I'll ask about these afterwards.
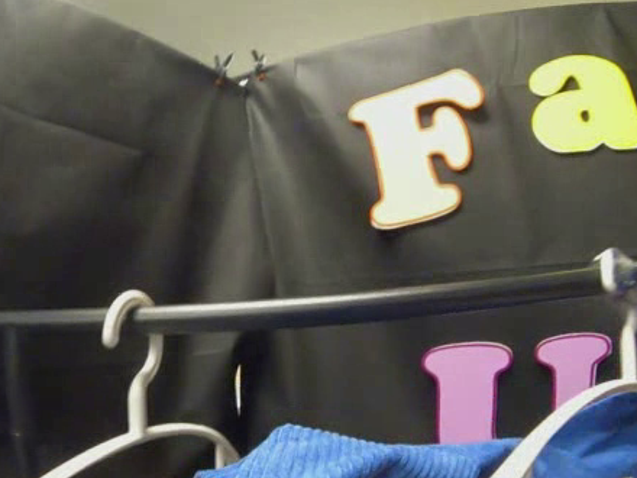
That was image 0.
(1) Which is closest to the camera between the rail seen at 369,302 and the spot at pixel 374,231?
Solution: The rail seen at 369,302.
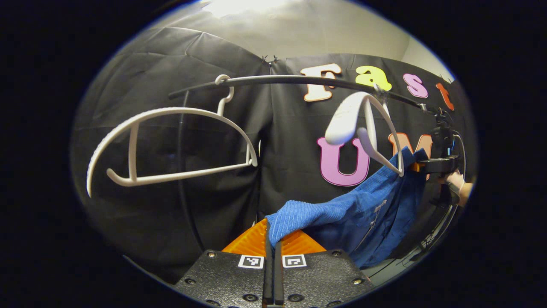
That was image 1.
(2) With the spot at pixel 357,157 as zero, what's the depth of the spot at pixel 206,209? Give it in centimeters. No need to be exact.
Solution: Approx. -13 cm.
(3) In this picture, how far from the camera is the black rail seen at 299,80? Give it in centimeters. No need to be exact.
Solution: Approx. 18 cm.
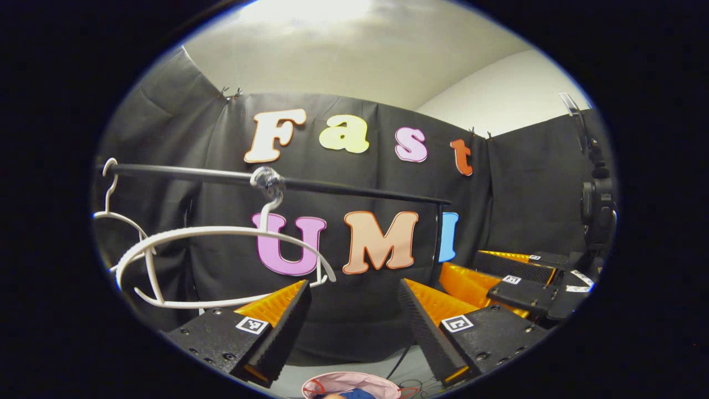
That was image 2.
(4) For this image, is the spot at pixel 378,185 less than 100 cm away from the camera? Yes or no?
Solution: Yes.
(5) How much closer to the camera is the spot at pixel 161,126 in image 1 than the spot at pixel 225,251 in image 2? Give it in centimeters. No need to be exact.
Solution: 22 cm.
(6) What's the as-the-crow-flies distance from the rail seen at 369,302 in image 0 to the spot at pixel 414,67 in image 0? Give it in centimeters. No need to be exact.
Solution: Approx. 77 cm.
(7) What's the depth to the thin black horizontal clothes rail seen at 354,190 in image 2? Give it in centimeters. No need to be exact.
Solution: Approx. 25 cm.
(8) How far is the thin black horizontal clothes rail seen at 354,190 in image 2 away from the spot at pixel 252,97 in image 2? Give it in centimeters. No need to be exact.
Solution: Approx. 93 cm.
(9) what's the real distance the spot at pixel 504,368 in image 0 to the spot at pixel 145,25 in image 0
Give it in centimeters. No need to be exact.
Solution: Approx. 115 cm.
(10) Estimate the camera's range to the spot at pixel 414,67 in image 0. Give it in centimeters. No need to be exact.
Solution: Approx. 85 cm.
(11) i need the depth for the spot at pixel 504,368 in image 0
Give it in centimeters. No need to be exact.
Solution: Approx. 63 cm.
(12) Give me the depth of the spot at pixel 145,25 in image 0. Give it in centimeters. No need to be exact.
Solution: Approx. 100 cm.
